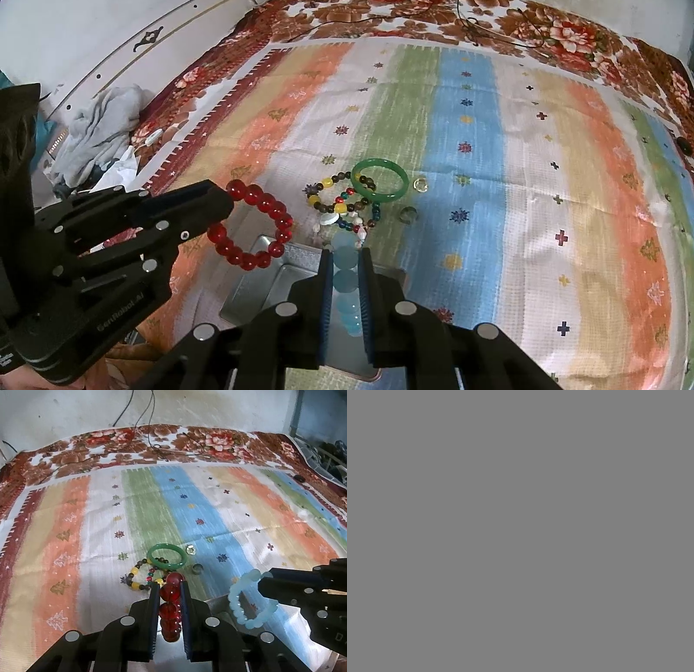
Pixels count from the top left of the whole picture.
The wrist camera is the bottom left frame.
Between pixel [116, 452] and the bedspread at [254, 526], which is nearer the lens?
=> The bedspread at [254, 526].
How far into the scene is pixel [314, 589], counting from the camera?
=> Roughly 3.7 in.
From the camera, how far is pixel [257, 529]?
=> Roughly 17.1 in.
